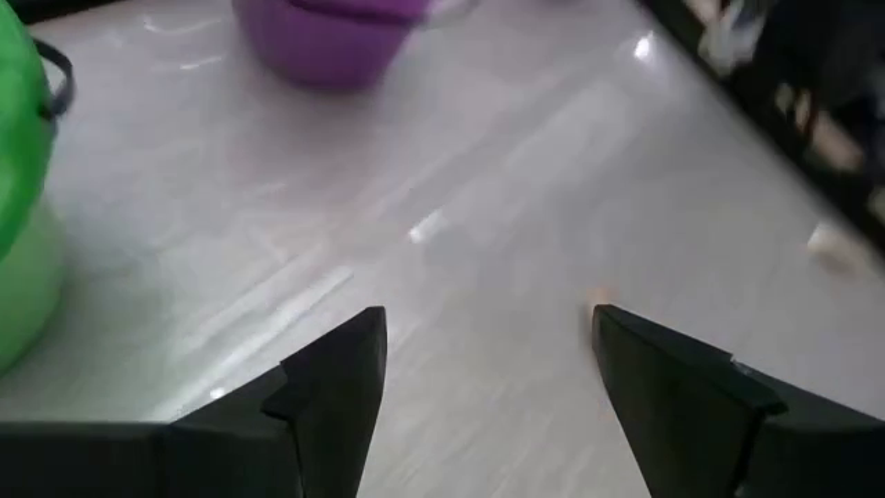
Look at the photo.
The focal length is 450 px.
(1) Is the green bucket at (32,105) found on the right side of the jaws from the camera's view?
Solution: No
(2) How much higher or lower than the tool line is the green bucket at (32,105), as seen by the wrist camera? Roughly is fine.
Solution: Moving 5 centimeters up aligns it.
